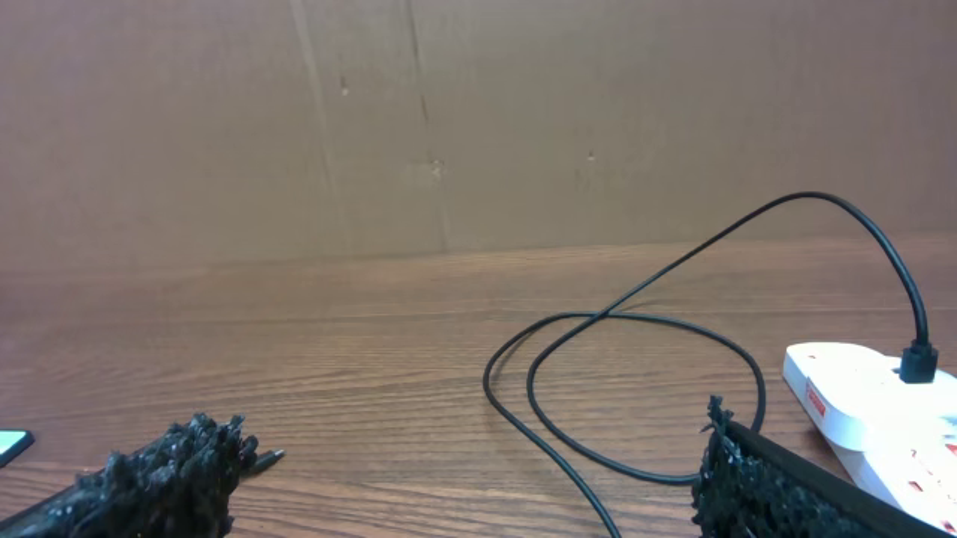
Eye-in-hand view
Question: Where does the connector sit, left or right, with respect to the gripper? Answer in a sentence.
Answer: Relative to the end effector, the connector falls on the right.

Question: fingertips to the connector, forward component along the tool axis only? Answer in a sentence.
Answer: The connector lies ahead of the gripper tips, along the gripper axis, by 14.4 centimetres.

